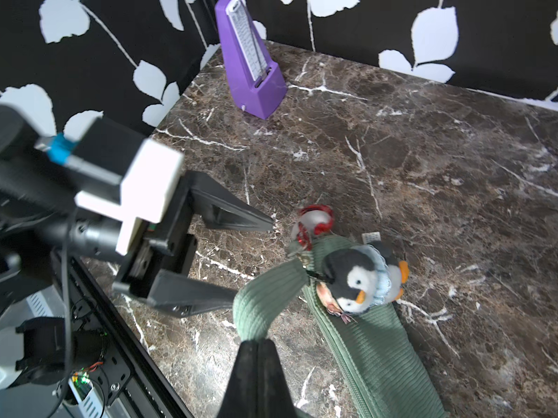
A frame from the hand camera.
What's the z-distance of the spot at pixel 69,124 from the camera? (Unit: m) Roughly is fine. 0.48
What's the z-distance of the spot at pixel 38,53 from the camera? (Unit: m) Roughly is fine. 0.40
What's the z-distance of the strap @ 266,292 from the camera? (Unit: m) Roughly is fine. 0.10
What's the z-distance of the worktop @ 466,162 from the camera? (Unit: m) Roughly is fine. 0.42
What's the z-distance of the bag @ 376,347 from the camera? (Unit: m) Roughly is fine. 0.31
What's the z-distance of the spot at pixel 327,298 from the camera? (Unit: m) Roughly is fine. 0.26
